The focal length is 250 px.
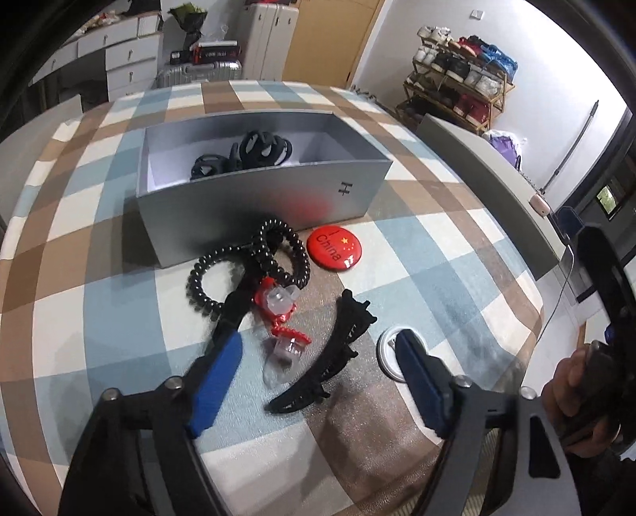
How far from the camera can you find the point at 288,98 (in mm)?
379

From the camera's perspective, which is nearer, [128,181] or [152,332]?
[152,332]

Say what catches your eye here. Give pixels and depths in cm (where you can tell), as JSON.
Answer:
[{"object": "grey box", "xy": [258, 190], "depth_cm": 13.7}, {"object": "clear-and-red clips", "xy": [284, 318]}, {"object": "white disc", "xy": [387, 355], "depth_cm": 15.2}, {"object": "black spiral ties", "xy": [264, 257]}, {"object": "checked bench", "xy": [119, 318], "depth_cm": 11.6}, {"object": "red badge", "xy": [336, 248], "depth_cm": 18.6}]

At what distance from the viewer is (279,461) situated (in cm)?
10.2

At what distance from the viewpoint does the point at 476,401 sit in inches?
2.21

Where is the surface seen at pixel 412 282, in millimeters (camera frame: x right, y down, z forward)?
(79, 10, 198)

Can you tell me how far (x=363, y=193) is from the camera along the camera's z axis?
194 mm

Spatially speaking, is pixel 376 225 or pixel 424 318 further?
pixel 376 225

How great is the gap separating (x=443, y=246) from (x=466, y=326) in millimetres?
92

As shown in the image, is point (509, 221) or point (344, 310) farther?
point (509, 221)

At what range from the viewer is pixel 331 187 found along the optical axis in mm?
168

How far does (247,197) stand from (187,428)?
0.405 feet

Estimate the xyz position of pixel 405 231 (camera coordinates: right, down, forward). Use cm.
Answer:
(8.8, -4.0, 23.4)

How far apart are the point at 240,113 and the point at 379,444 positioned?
0.876 feet

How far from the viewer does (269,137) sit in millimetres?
180

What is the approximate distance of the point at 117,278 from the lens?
0.129m

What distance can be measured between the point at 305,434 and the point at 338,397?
0.098ft

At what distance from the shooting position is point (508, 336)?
19.7 centimetres
